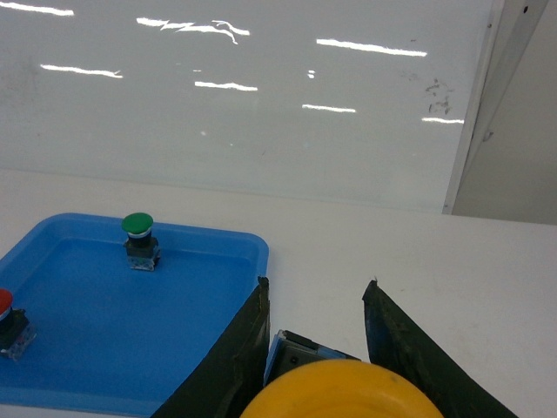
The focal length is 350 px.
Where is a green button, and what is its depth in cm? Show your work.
Location: (137, 222)
Opposite edges: (122, 223), (152, 223)
Size in pixels = 152 - 122 = 30 px
True size ~ 3.7 cm
Depth = focal length * true size / size in pixels = 350 * 3.7 / 30 = 43.2 cm
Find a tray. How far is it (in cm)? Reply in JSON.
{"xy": [124, 333], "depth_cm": 40.0}
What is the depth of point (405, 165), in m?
0.659
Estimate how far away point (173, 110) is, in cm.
61.9
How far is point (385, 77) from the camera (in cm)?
60.5
